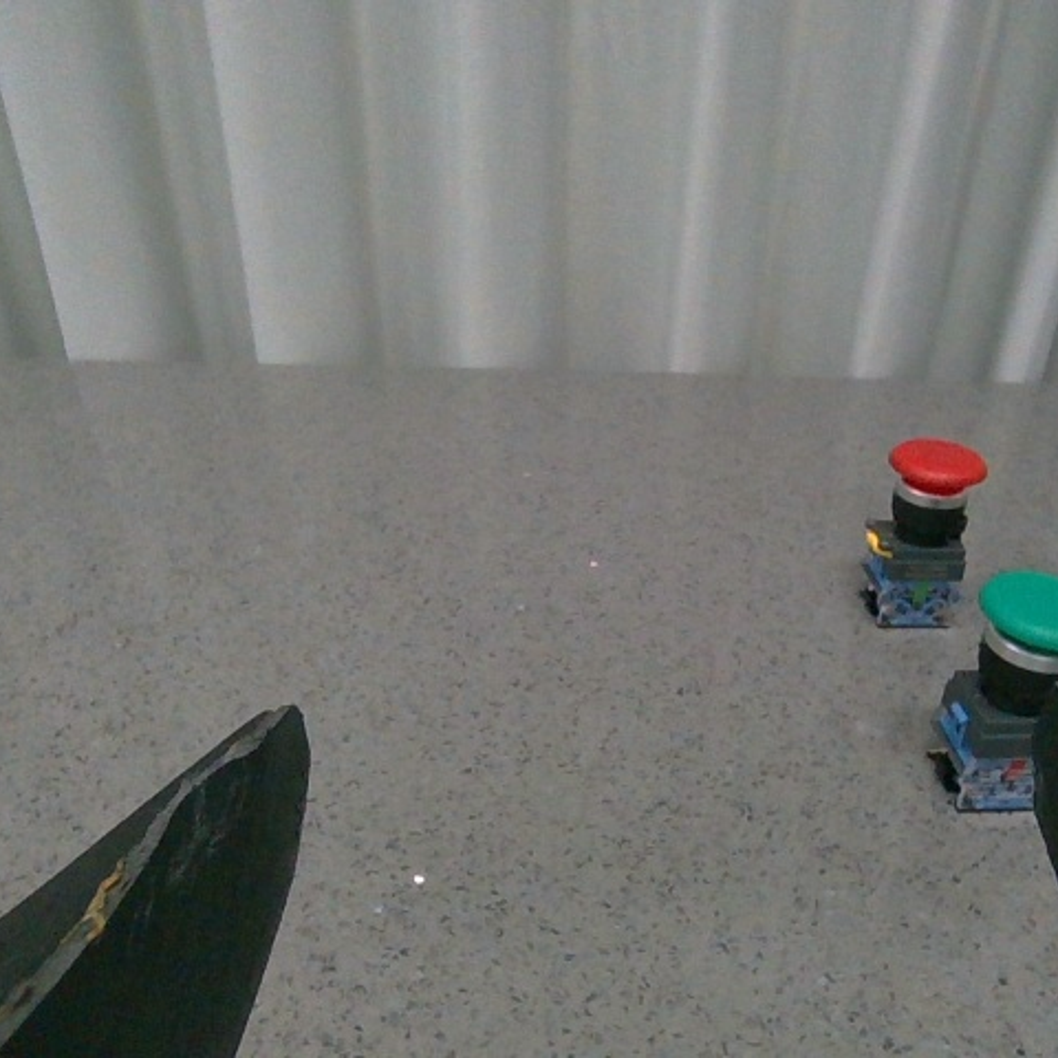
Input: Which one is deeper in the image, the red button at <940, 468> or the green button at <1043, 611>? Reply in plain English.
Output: That would be the red button.
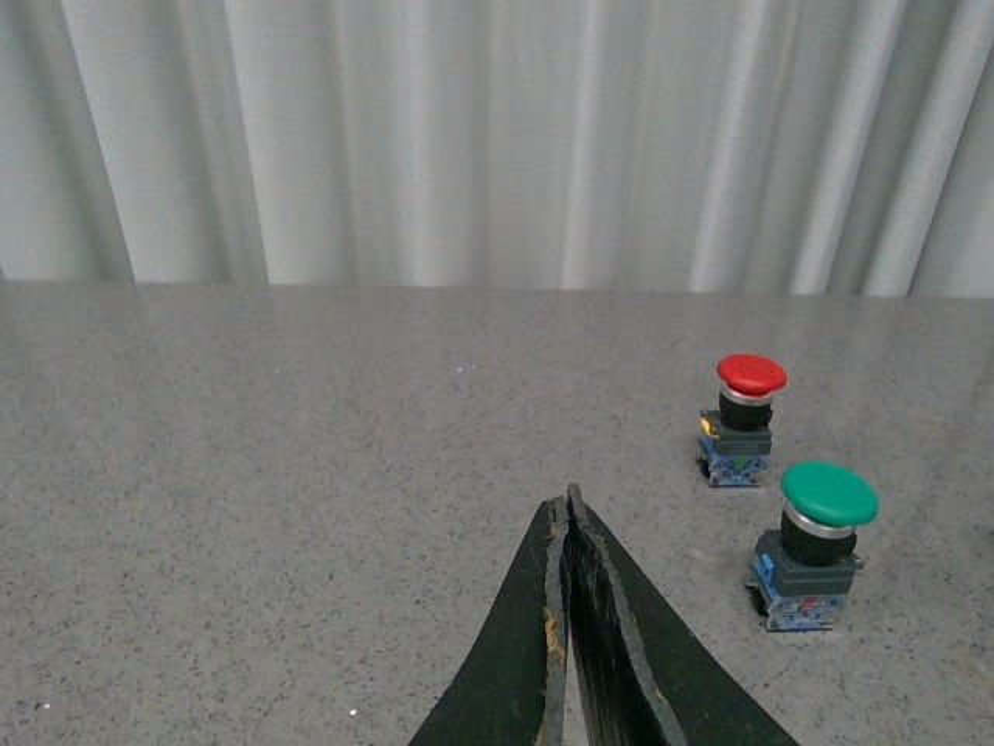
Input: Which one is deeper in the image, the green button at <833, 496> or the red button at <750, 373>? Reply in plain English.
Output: That would be the red button.
